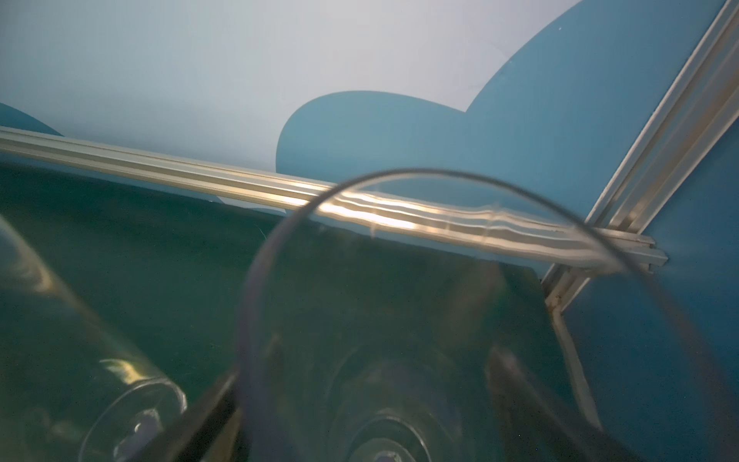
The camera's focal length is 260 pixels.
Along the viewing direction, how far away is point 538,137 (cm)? ~25.3cm
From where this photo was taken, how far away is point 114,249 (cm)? ~36.2cm
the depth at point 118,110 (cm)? ~39.5cm
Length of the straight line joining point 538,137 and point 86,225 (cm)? ~62.3cm
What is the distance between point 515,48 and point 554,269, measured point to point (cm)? ~25.8cm
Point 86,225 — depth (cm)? ~39.6cm
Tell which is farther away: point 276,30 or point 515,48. point 276,30
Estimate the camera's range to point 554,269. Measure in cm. ~33.8cm
